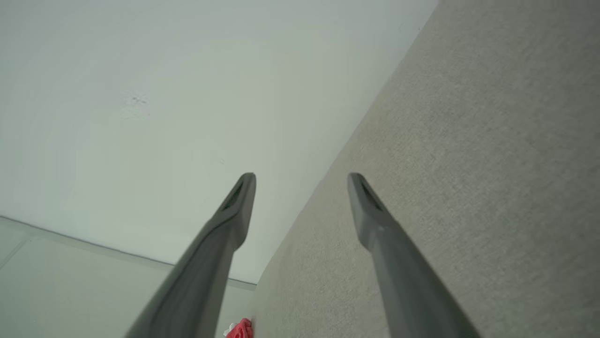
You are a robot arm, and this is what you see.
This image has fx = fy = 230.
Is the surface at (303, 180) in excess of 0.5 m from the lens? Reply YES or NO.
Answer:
YES
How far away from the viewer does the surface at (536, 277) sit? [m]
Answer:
About 0.124 m
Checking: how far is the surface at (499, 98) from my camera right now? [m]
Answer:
About 0.183 m
